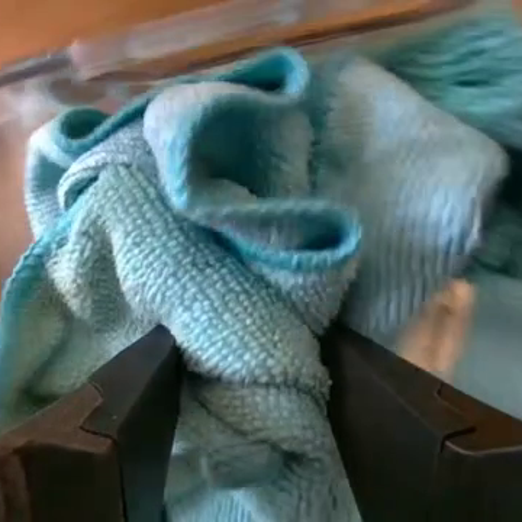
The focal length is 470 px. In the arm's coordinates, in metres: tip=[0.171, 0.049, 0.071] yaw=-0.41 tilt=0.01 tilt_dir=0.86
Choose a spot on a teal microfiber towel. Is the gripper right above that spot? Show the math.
Teal microfiber towel: pixel (245, 290)
Going straight down, the gripper lands at: (256, 347)
Offset right in the picture: about -0.003 m
Offset up in the picture: about 0.019 m
Picture right, in the arm's axes = (cos(yaw), sin(yaw)) = (cos(-0.41), sin(-0.41)) = (0.917, -0.399)
Picture up, in the arm's axes = (-sin(yaw), cos(yaw)) = (0.399, 0.917)
Move = offset right * picture right + offset up * picture up = -0.003 * (0.917, -0.399) + 0.019 * (0.399, 0.917) = (0.005, 0.019) m
Goal = tip + move = (0.171, 0.049) + (0.005, 0.019) = (0.176, 0.068) m
Length of the move = sqrt(0.005^2 + 0.019^2) = 0.01965 m
Lined up (within 0.02 m)? 0.01965 < 0.02, so yes
